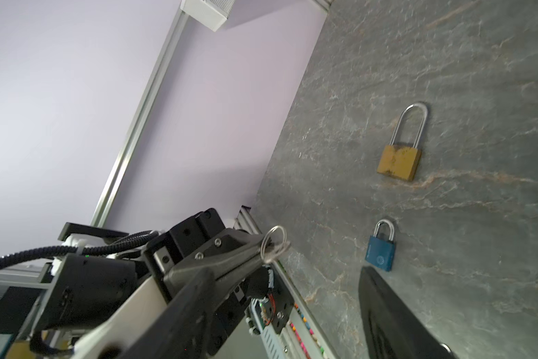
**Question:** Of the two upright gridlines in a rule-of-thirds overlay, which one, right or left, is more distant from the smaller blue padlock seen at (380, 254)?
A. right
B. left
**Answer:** B.

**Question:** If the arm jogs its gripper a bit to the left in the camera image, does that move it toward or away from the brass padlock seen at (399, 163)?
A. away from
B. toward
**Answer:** A.

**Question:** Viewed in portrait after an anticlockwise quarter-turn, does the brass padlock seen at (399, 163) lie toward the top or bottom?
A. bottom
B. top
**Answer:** B.

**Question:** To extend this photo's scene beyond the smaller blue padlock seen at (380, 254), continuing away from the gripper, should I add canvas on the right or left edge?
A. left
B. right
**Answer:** B.

